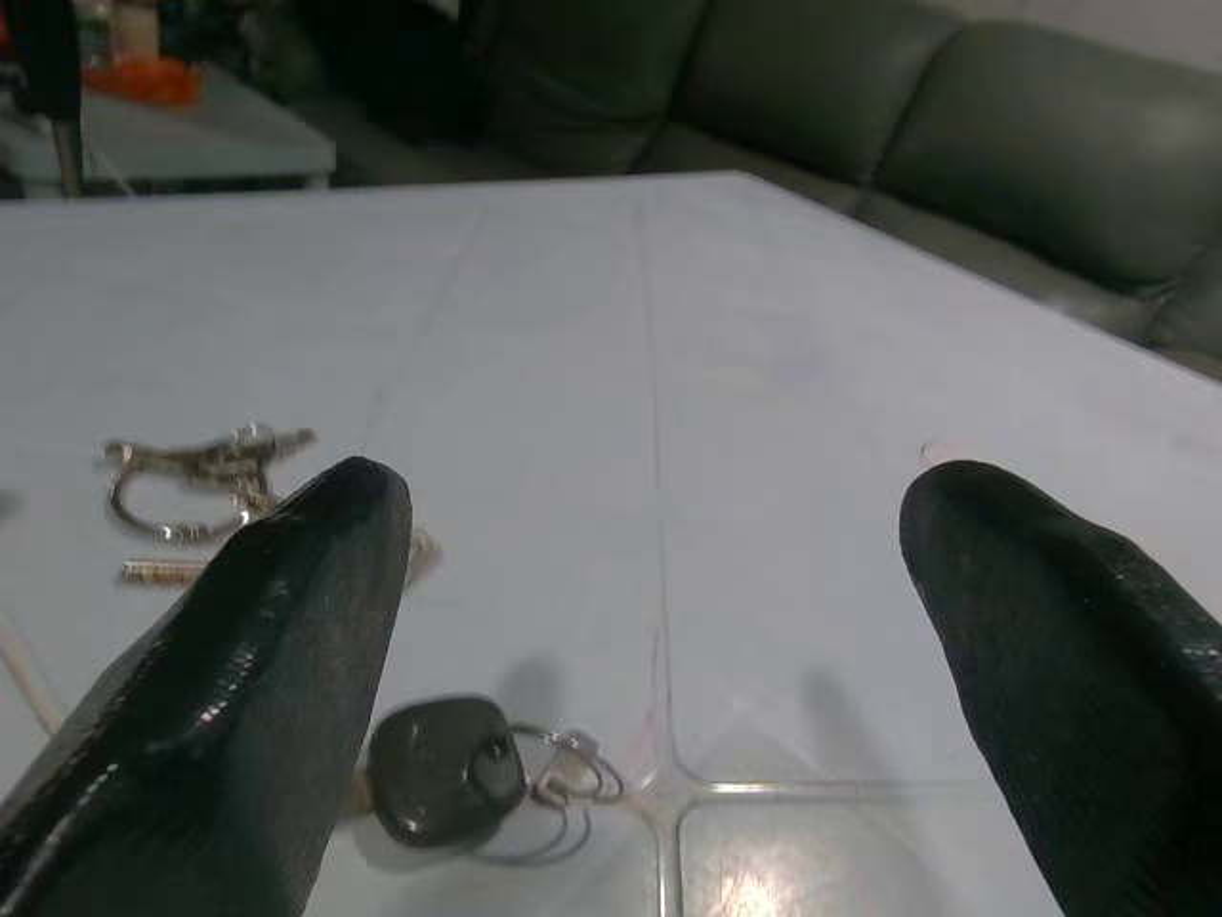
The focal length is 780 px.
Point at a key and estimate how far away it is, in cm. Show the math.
Position in the image: (447, 774)
Edge pixels: (368, 787), (521, 760)
Size in the image = sqrt((521 - 368)^2 + (787 - 760)^2) = 155 px
Real size: about 3.4 cm
Distance from the camera = focal length * real size / size in the image = 780 * 3.4 / 155 = 17.1 cm
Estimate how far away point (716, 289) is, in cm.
50.4
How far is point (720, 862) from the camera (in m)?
0.18
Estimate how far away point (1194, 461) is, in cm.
47.7
